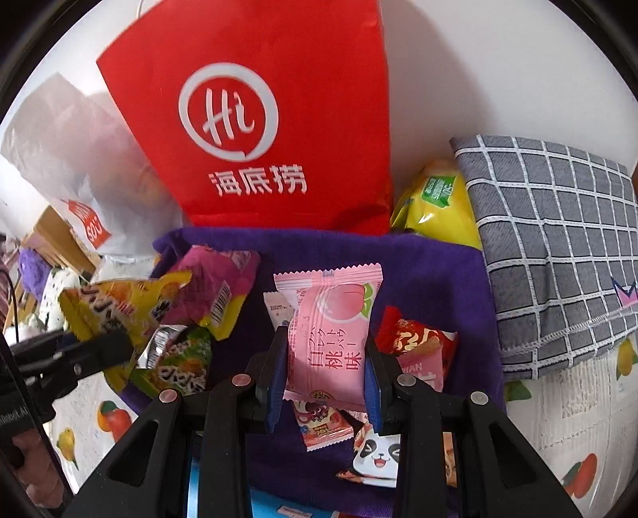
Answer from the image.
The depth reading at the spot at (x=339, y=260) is 22.2 cm.
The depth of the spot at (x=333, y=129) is 14.2 cm.
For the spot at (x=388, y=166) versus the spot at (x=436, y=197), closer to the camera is the spot at (x=388, y=166).
